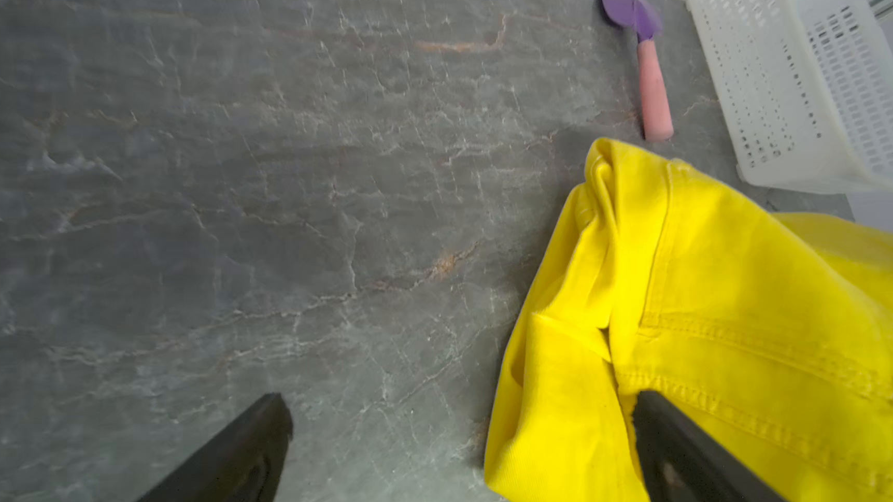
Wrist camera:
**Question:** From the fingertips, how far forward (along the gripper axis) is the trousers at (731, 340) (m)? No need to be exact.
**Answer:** 0.09m

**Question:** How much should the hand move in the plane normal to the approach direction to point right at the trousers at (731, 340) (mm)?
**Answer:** right by 168mm / down by 70mm

